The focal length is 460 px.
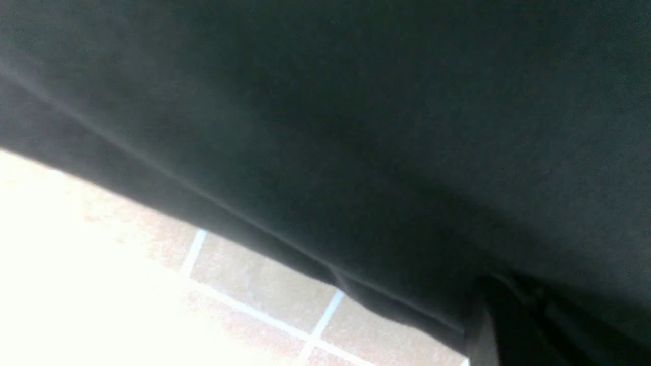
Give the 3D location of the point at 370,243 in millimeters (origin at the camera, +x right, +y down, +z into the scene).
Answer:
(9, 14, 124)

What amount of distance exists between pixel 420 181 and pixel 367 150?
1.5cm

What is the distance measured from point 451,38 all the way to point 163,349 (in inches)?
5.24

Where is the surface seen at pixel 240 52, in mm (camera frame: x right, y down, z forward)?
(-22, -32, 108)

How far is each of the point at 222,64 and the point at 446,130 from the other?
0.181ft

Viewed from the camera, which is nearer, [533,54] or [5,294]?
[533,54]

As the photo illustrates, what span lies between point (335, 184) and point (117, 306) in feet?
0.292

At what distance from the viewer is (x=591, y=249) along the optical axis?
0.375ft

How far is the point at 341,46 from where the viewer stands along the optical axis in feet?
0.339

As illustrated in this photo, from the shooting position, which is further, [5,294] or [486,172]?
[5,294]

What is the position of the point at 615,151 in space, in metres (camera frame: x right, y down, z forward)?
(0.063, -0.009, 0.104)

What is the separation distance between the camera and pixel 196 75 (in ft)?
0.369

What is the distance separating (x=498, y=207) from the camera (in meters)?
0.115

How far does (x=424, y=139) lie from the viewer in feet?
0.364

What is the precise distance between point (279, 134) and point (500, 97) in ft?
0.174

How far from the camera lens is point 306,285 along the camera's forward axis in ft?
0.464

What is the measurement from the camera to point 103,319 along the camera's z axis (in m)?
0.156

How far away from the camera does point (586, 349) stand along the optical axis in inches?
3.22

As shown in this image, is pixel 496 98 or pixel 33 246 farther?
pixel 33 246

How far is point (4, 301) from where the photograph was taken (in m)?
0.158
